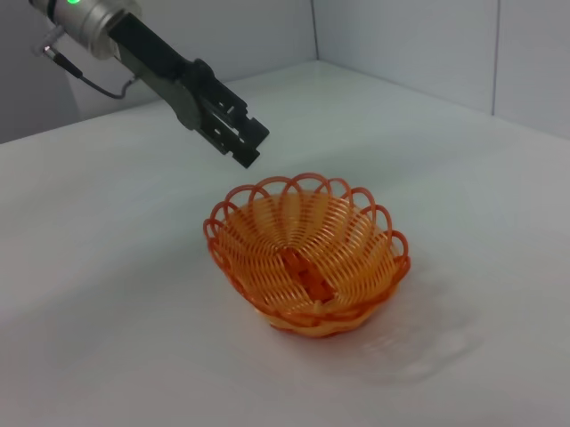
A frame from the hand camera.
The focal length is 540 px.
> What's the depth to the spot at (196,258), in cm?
approximately 43.6 cm
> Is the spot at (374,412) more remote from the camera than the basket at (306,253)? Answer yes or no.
no
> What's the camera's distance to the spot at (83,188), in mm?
approximately 586 mm
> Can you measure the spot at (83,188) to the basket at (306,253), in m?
approximately 0.302 m
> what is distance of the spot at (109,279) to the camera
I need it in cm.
approximately 42.5 cm
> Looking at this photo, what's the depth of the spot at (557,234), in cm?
approximately 40.0 cm
